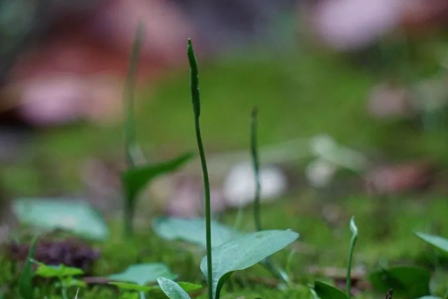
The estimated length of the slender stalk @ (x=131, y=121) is 10.3 centimeters.
